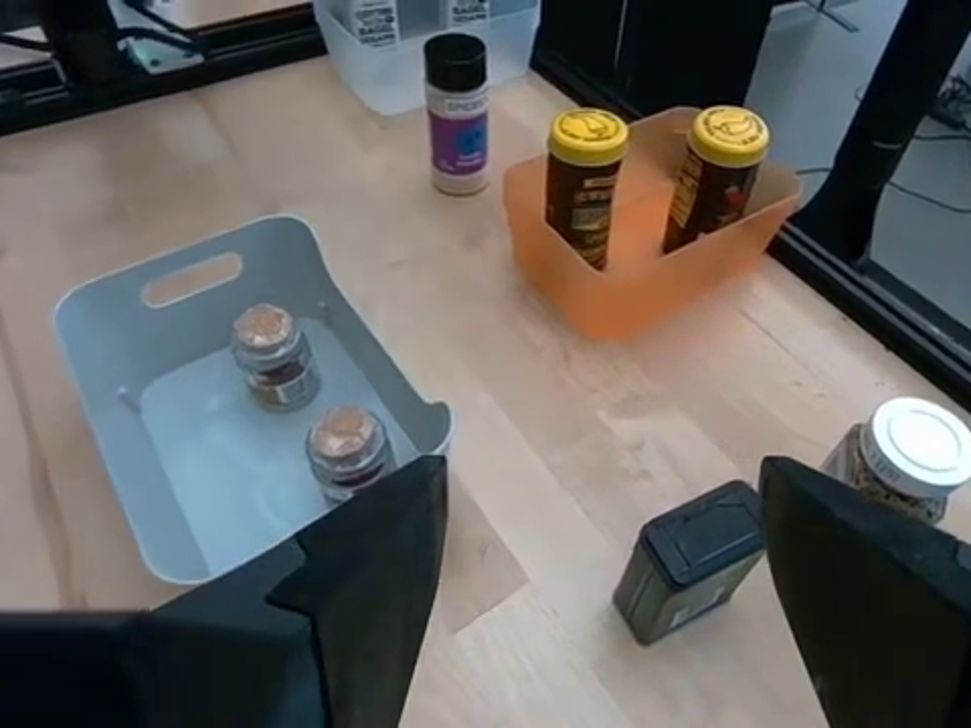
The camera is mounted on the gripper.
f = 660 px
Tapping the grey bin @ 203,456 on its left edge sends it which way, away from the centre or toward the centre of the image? toward the centre
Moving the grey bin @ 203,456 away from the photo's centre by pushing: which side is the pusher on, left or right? right
